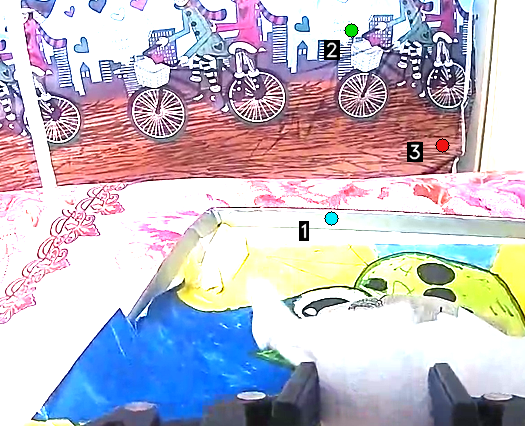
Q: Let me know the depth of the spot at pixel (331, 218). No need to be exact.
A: 359 millimeters
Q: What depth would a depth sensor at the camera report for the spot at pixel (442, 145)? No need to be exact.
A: 969 millimeters
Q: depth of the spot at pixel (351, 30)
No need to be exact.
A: 849 millimeters
